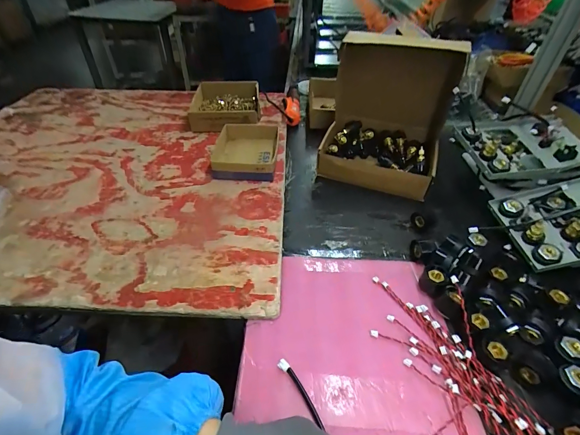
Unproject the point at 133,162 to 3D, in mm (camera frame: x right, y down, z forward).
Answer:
(-352, -123, 705)

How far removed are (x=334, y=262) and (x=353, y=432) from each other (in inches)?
9.59

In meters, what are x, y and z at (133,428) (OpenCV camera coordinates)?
(-0.146, 0.196, 0.293)

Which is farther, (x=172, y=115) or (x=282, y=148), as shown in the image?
(x=172, y=115)

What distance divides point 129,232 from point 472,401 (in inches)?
22.28

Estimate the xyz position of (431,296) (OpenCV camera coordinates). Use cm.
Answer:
(21.2, 11.9, 47.2)

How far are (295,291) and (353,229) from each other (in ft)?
0.601

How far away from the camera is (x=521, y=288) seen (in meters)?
0.461

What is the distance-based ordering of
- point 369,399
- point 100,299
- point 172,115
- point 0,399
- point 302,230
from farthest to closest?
point 172,115 → point 302,230 → point 100,299 → point 369,399 → point 0,399

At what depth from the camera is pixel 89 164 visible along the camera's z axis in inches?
27.31

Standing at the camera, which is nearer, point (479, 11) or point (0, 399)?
point (0, 399)

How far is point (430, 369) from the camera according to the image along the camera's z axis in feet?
1.301

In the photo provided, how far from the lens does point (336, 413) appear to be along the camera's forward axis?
14.30 inches

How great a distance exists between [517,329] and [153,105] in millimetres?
989

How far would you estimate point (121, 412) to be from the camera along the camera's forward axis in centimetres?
30.8

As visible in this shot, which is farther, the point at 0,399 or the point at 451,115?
the point at 451,115

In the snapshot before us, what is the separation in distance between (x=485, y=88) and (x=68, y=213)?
1.207m

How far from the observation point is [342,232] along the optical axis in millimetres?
584

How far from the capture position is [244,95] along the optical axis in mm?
966

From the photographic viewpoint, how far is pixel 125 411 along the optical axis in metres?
0.308

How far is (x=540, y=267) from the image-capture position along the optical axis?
1.650ft

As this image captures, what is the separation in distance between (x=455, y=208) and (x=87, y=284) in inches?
26.76

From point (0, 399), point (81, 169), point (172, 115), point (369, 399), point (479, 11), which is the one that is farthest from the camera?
point (479, 11)
